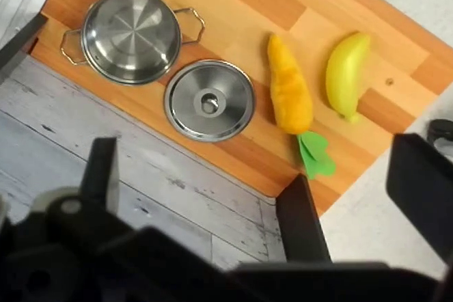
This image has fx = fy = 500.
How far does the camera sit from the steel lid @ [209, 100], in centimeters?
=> ~54.1 cm
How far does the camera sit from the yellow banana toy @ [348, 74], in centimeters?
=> ~49.8 cm
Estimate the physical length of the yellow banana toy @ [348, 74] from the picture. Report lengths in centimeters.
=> ~8.5 cm
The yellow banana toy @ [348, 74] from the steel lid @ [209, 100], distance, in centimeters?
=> ~14.3 cm
